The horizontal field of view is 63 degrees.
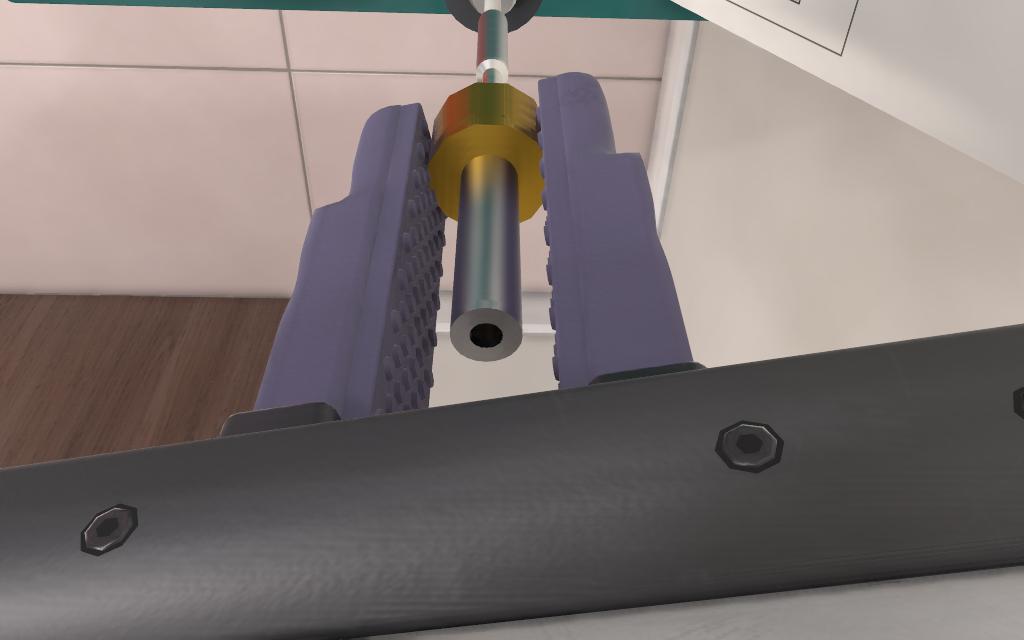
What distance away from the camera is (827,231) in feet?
2.083

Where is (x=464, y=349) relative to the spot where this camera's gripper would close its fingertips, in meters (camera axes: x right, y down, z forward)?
(-0.003, 0.036, -0.038)

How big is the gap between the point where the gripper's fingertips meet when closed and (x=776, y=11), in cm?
15.2

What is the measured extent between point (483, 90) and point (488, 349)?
0.172 feet

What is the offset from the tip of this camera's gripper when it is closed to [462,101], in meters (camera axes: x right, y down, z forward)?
(-0.005, -0.005, -0.008)

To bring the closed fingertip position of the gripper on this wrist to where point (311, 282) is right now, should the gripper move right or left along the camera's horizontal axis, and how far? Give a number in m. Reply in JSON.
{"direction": "left", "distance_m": 0.022}

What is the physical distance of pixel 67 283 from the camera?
1.416 metres

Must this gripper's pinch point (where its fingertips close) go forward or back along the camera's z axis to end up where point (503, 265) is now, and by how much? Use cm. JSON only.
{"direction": "back", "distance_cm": 3.5}

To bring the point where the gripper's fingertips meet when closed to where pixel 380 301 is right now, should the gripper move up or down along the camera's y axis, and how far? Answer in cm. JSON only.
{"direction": "down", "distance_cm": 3.0}

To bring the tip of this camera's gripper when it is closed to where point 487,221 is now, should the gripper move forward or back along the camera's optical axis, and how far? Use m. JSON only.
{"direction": "back", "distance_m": 0.028}

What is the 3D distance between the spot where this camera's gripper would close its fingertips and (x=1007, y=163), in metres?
0.143

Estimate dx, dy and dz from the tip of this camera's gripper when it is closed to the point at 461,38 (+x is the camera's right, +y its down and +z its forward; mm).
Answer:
(-66, -356, 995)

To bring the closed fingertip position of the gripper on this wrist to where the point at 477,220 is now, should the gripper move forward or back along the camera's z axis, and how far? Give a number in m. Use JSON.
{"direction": "back", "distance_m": 0.027}

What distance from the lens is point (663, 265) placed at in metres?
0.097

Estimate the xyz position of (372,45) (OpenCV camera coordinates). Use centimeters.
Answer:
(-19.4, -38.1, 114.9)

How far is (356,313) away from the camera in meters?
0.101

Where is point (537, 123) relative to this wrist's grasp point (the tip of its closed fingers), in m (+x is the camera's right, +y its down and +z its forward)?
(0.008, -0.001, -0.009)

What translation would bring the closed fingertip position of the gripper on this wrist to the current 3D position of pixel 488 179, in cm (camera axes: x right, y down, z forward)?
(0.0, 1.0, -1.9)
